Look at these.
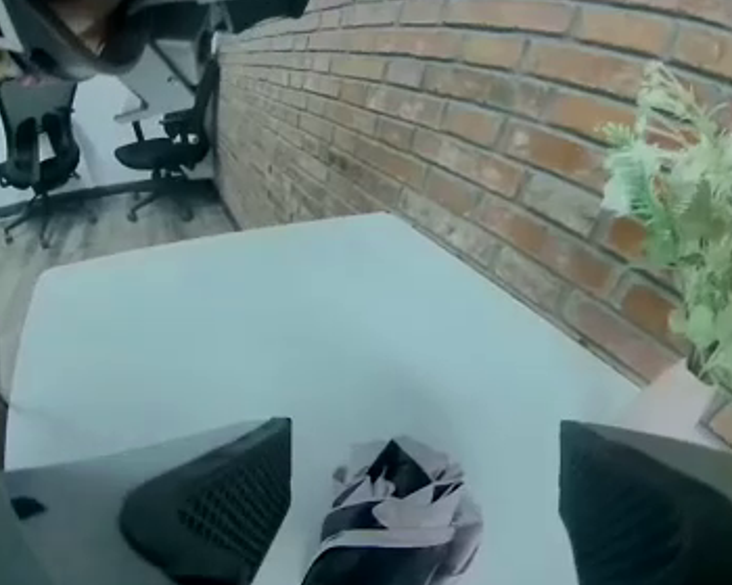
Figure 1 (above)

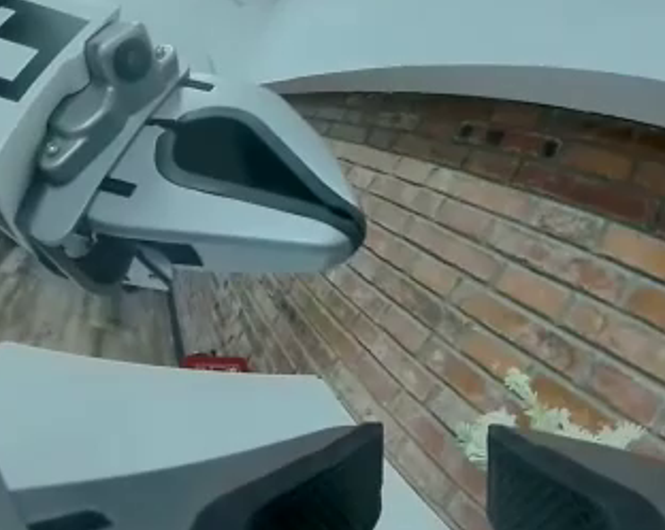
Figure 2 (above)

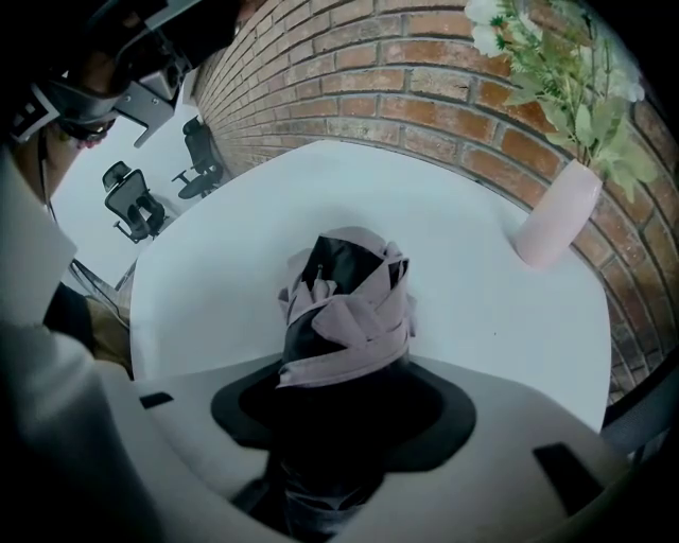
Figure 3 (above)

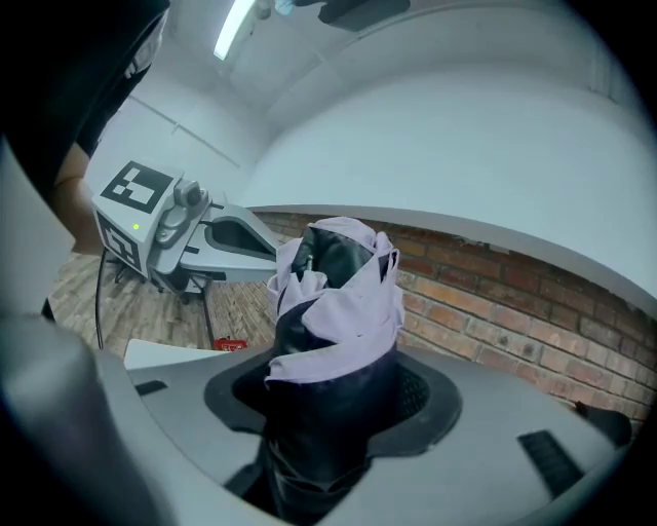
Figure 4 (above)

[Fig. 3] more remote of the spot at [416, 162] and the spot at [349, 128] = The spot at [349, 128].
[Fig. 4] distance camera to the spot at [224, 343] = 73.9 cm.
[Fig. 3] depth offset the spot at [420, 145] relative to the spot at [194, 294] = 10.6 cm.
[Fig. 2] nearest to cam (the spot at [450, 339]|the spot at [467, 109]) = The spot at [450, 339].
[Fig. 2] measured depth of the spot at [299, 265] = 13.0 cm.
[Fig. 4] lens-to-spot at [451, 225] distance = 34.8 cm.
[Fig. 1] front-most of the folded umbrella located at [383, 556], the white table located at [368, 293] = The folded umbrella.
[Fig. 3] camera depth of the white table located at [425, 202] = 19.6 cm.
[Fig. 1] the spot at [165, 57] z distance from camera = 10.7 cm.
